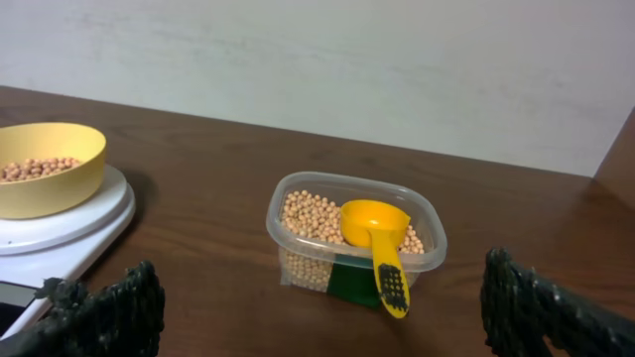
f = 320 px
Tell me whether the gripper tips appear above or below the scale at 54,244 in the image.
below
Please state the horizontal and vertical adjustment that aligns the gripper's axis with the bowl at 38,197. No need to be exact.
left: 23 cm and down: 5 cm
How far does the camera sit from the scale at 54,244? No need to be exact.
27 cm
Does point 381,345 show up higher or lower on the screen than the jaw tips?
lower
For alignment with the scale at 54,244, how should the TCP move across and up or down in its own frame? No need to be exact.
left: 22 cm and down: 9 cm
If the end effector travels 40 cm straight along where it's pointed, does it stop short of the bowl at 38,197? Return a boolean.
false
